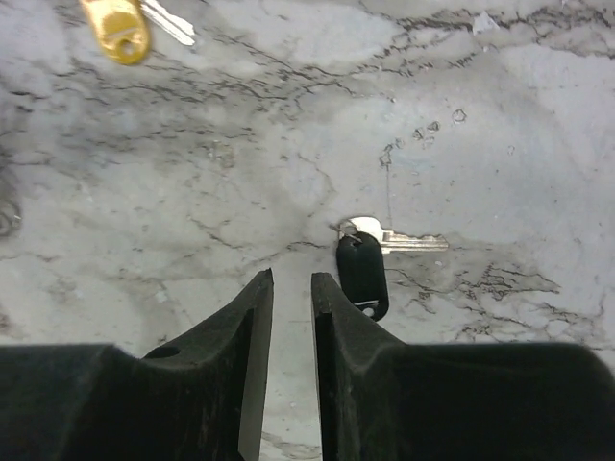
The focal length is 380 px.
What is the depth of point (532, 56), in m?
0.158
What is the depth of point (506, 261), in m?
0.183
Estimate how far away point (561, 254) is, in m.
0.181
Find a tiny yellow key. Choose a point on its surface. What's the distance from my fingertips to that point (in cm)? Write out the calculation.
Where the fingertips would meet: pixel (291, 278), depth ≈ 14.9 cm
Tiny yellow key: pixel (118, 23), depth ≈ 15.4 cm
Forward = object depth − fingertip depth = 15.4 − 14.9 = 0.5 cm
Right of the fingertips ≈ -7.2 cm
Down from the fingertips ≈ -10.4 cm
Distance = √(forward² + right² + down²) = √(0.5² + (-7.2)² + (-10.4)²) = 12.7 cm
